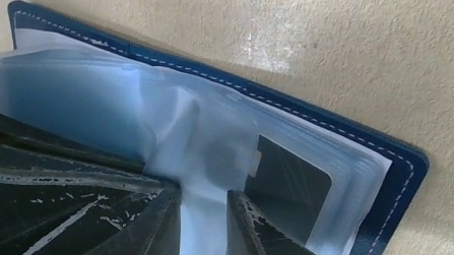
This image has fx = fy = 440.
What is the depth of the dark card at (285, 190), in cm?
14.3
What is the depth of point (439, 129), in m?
0.120
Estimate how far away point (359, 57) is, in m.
0.122
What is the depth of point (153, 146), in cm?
16.2
